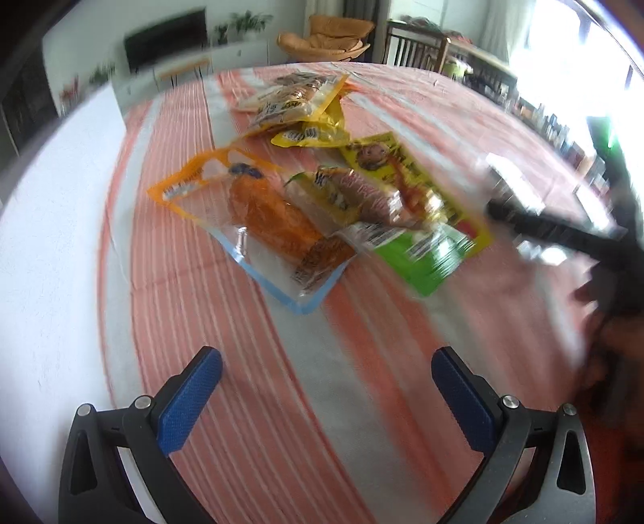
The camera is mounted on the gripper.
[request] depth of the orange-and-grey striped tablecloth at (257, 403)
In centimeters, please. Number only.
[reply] 10.7
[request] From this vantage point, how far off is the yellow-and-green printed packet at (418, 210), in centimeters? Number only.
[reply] 15.9
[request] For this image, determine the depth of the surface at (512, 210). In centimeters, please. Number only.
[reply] 15.2
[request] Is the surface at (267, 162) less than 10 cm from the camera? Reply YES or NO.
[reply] NO
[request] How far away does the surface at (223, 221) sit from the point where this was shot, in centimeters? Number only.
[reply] 16.1
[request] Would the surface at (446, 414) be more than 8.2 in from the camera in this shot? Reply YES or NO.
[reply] NO
